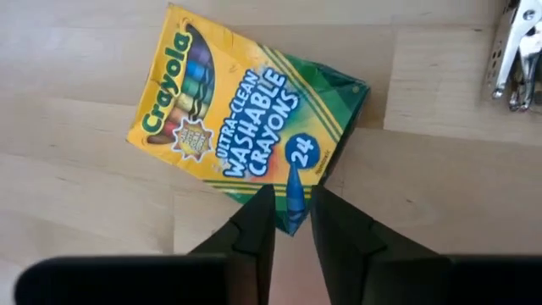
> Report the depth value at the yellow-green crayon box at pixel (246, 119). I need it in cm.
That's 11.2cm.
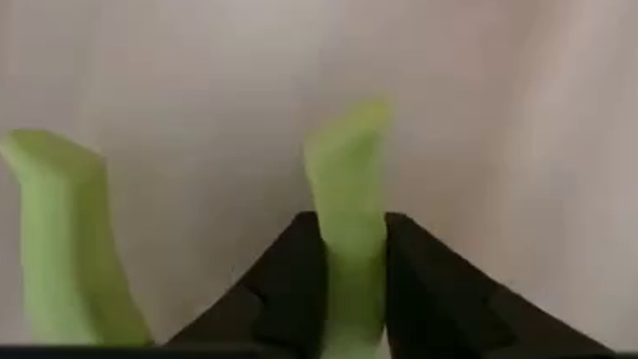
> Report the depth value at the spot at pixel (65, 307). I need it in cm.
That's 11.5cm.
